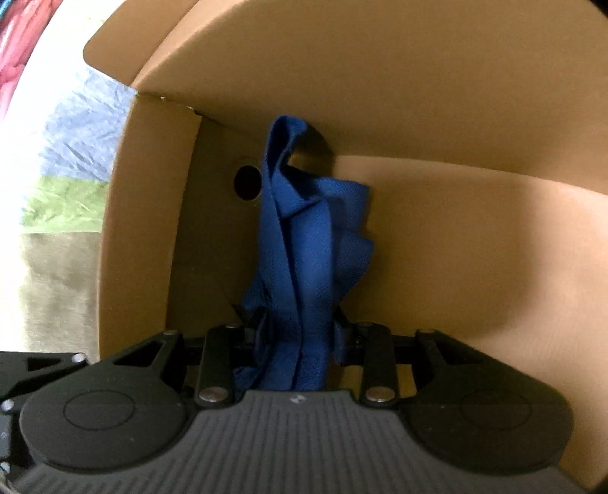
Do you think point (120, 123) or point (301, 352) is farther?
point (120, 123)

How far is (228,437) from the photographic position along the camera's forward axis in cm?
4.5

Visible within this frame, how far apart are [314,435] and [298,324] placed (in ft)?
0.262

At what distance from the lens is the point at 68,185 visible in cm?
20.2

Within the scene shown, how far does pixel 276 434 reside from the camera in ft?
0.152

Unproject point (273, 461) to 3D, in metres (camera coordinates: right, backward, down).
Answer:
(-0.004, -0.040, 0.037)

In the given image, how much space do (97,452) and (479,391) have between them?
3.28 inches

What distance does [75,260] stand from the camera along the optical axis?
8.63 inches

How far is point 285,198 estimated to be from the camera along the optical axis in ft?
0.412

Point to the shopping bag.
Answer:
(304, 243)

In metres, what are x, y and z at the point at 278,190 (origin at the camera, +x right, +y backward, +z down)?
(-0.008, -0.127, -0.029)

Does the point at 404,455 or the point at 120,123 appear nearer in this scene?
the point at 404,455

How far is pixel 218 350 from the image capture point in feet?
0.266

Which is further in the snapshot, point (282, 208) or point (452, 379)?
point (282, 208)

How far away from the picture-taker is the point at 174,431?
0.044 m

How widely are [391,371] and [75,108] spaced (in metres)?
0.322

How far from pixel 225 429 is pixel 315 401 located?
2.1 cm

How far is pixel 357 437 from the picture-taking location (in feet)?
0.148
